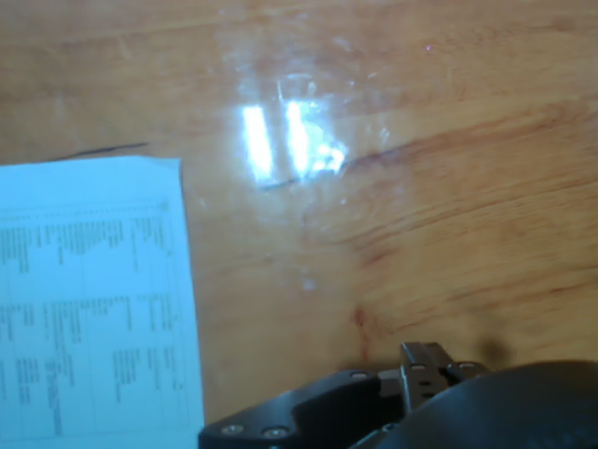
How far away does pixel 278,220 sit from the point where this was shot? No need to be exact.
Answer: About 532 mm.
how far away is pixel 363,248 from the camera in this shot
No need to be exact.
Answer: About 529 mm.
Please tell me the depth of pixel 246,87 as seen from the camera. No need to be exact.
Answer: About 533 mm.
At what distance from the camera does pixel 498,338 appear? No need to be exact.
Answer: About 524 mm.
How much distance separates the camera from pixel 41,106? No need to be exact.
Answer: About 538 mm.
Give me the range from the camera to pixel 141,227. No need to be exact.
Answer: About 534 mm.
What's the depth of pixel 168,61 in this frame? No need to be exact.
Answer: About 535 mm.
